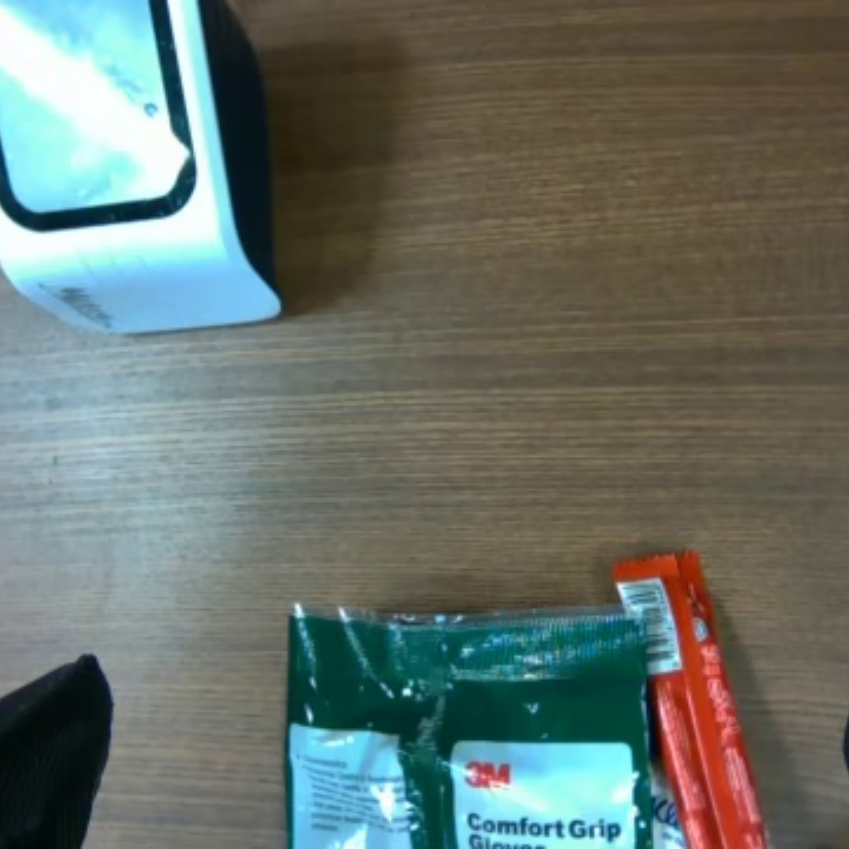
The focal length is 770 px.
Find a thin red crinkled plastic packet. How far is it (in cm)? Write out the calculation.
Location: (661, 581)
Edge pixels: (655, 715), (730, 695)
Size in pixels = √((730 − 655)² + (715 − 695)²) = 78 px
True size ≈ 2.7 cm
Distance = focal length × true size ÷ size in pixels = 770 × 2.7 ÷ 78 = 26.7 cm
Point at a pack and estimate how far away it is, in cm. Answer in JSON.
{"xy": [468, 718], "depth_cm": 26.1}
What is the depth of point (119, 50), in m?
0.239
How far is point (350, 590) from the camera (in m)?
0.297
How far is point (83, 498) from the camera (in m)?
0.315
